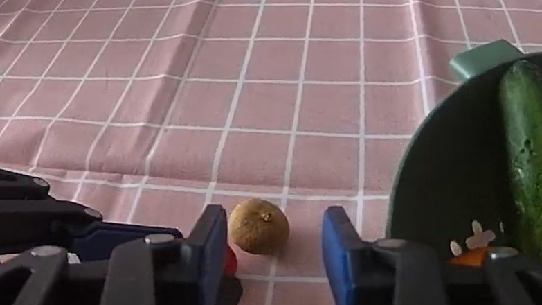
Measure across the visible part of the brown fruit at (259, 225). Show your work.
Actual size ≈ 2.5 cm
Opposite edges: (259, 198), (259, 255)
Size in pixels = 255 - 198 = 57 px
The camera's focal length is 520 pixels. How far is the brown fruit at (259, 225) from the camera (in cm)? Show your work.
Distance = focal length × actual size / size in pixels = 520 × 2.5 / 57 = 22.8 cm
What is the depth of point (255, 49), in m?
0.35
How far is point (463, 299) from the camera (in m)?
0.08
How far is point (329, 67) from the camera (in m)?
0.33
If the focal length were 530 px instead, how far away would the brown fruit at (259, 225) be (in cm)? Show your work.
Distance = focal length × actual size / size in pixels = 530 × 2.5 / 57 = 23.2 cm
